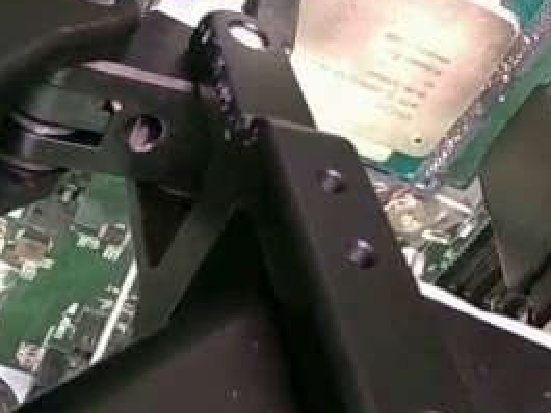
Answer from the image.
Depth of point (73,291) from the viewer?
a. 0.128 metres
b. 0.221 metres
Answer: b
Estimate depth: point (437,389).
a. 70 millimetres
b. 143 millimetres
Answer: a
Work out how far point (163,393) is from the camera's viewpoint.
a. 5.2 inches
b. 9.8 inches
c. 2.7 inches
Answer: c
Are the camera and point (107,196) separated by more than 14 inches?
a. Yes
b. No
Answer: b
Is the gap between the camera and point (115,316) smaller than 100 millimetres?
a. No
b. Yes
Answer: a
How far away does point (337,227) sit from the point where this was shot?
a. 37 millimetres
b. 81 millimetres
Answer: b
